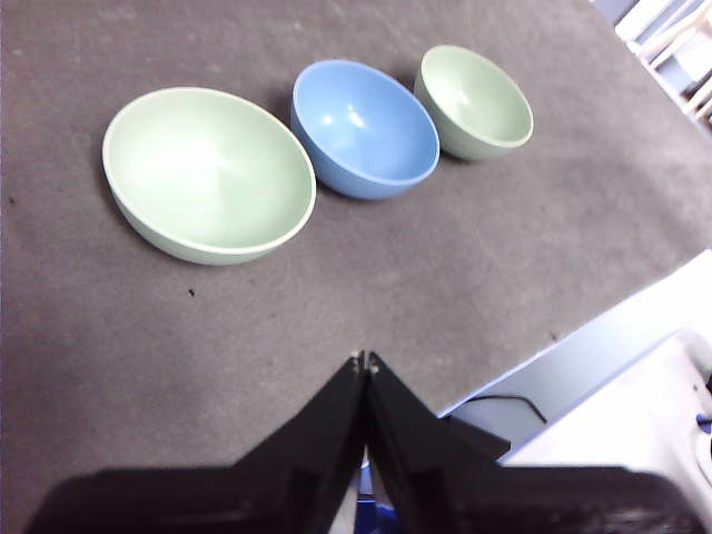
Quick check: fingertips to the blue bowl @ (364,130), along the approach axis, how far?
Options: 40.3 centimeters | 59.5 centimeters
40.3 centimeters
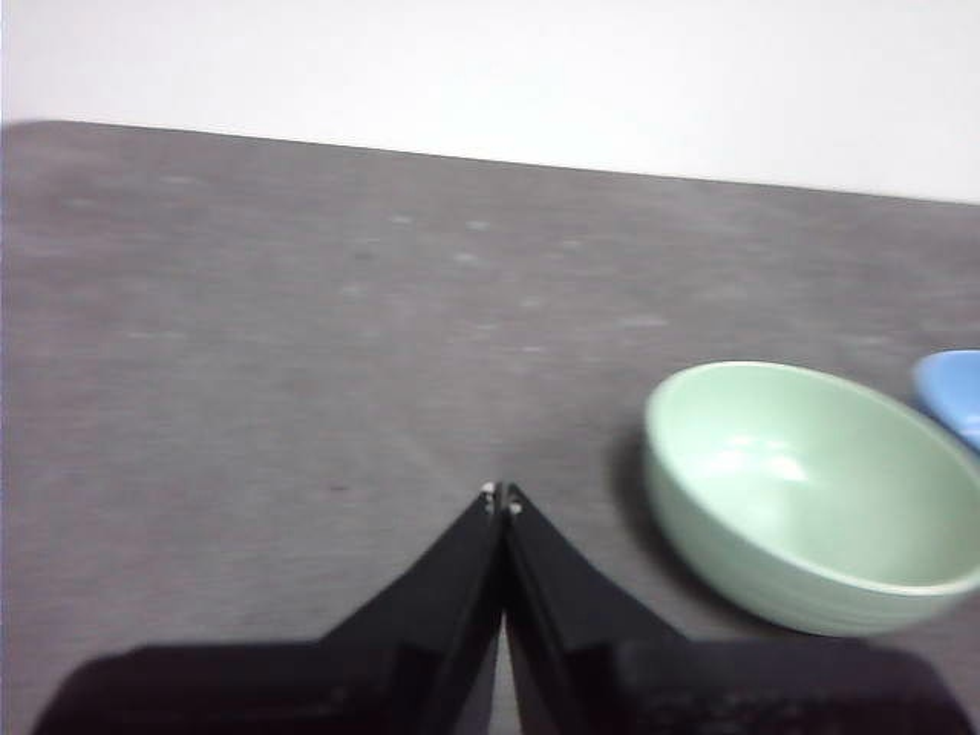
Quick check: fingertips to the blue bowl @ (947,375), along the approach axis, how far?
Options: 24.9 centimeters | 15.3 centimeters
24.9 centimeters
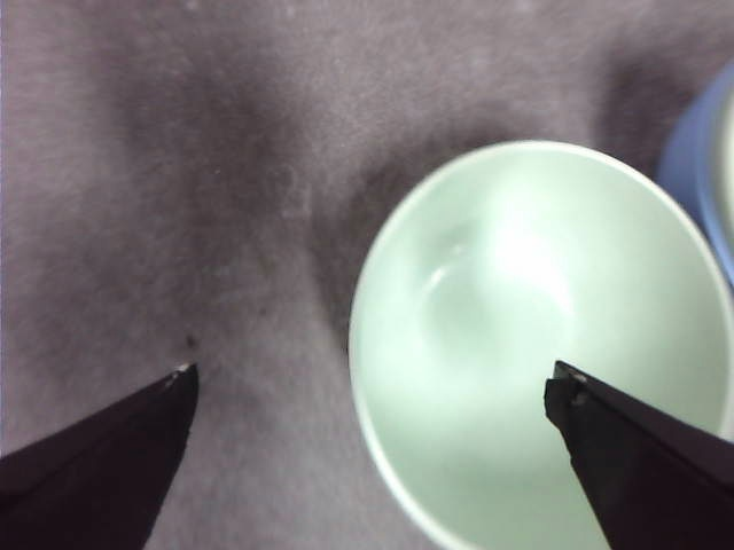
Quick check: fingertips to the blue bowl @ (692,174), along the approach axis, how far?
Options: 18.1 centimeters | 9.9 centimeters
9.9 centimeters
